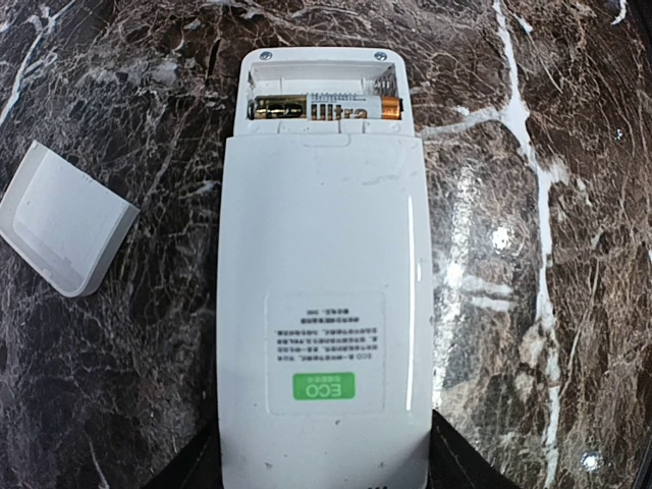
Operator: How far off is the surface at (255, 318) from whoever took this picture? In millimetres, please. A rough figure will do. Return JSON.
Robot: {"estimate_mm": 82}
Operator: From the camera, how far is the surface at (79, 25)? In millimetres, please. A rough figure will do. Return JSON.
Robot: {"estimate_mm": 114}
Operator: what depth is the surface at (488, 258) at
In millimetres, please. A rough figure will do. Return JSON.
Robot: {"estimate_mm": 105}
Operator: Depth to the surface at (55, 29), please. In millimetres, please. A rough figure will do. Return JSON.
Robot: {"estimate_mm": 114}
